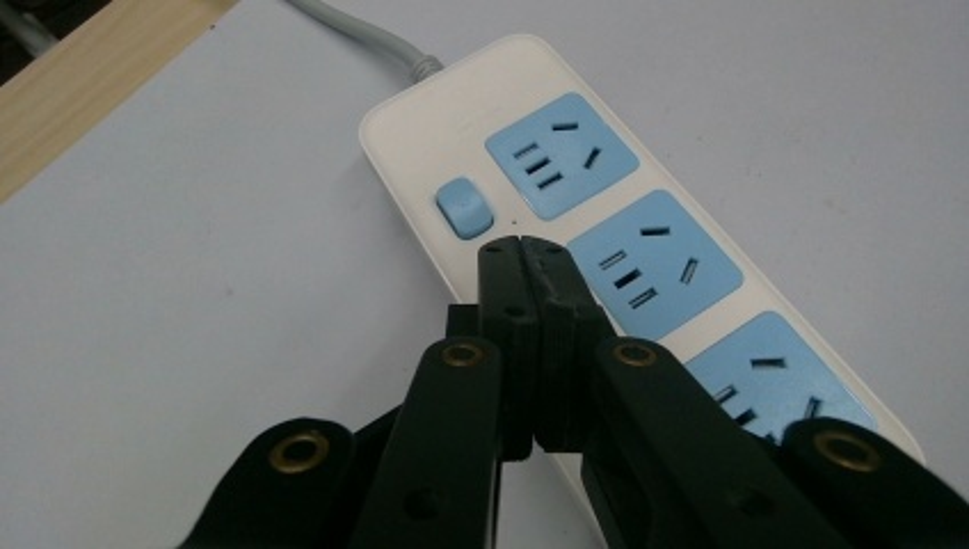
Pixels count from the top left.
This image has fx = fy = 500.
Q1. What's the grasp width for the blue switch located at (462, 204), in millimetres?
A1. 11 mm

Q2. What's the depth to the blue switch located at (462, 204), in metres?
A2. 0.141 m

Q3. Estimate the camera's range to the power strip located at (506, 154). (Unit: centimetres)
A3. 14.9 cm

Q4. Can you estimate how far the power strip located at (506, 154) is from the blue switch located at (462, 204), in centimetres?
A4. 2.2 cm

